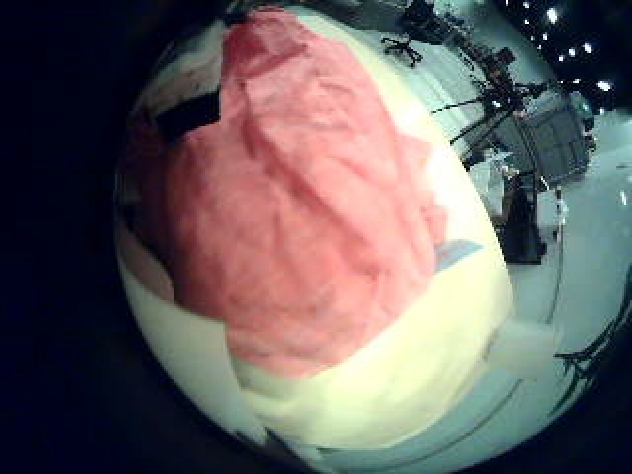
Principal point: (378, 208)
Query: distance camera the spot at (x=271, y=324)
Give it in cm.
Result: around 6.2 cm
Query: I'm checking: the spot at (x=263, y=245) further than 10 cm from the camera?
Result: no
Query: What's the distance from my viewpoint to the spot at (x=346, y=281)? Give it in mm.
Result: around 78 mm
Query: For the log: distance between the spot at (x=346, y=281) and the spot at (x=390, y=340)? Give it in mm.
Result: around 152 mm
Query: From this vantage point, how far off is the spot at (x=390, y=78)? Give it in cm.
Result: around 21.7 cm
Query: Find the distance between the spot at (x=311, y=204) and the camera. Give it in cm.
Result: around 7.1 cm
